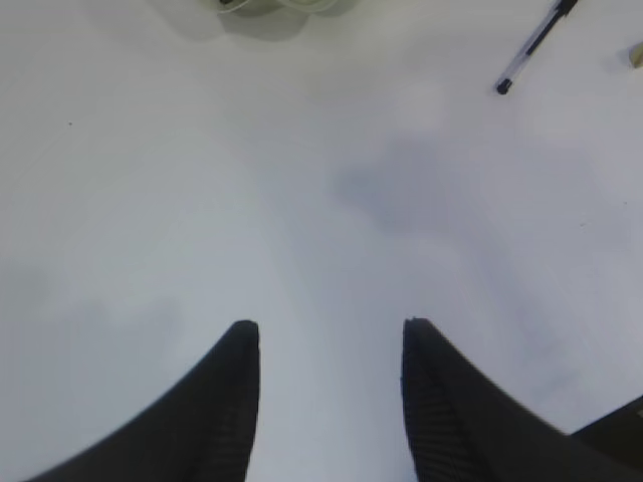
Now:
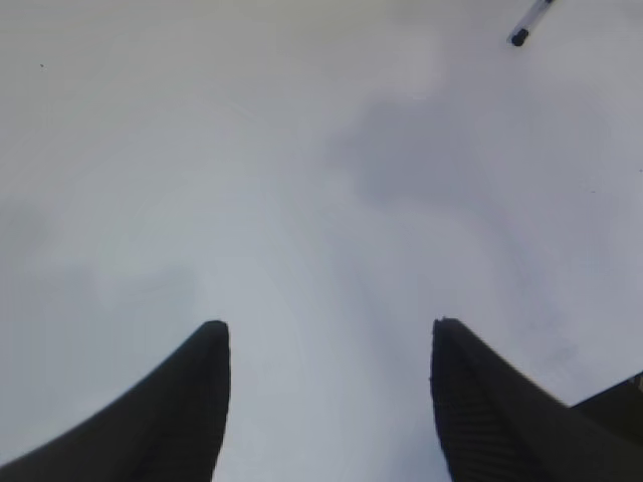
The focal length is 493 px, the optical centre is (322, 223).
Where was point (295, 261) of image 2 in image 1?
[303, 296]
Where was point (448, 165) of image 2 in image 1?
[443, 203]
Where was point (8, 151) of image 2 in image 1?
[37, 200]
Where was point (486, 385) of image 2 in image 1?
on the gripper
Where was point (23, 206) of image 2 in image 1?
[50, 250]
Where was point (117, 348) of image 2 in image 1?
[134, 384]
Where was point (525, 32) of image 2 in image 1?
[509, 82]
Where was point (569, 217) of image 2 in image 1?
[559, 250]
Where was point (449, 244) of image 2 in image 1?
[447, 277]
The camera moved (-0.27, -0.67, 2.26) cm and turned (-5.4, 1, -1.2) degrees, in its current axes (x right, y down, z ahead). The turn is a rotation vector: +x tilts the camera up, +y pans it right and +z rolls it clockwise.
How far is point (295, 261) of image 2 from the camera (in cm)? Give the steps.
Match in image 1: (303, 296)
Lens distortion: small
Corrected for the turn = (303, 296) rotated by (5.4, -1, 1.2) degrees = (294, 249)
Shift in y = 249 − 261 = -12 px
Pixels from centre = 249 − 223 = 26 px
Depth = (focal length × move down − pixels from centre × move ahead) / shift = (493 × (-0.67) − 26 × 2.26) / (-12) = (-330.31 − 58.76) / (-12) = -389.07 / (-12) = 32.4 cm
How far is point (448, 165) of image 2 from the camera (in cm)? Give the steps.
Match in image 1: (443, 203)
Lens distortion: small
Corrected for the turn = (443, 203) rotated by (5.4, -1, 1.2) degrees = (436, 159)
Shift in x = 436 − 448 = -12 px
Pixels from centre = 436 − 322 = 114 px
Depth = (focal length × move right − pixels from centre × move ahead) / shift = (493 × (-0.27) − 114 × 2.26) / (-12) = (-133.11 − 257.64) / (-12) = -390.75 / (-12) = 32.6 cm
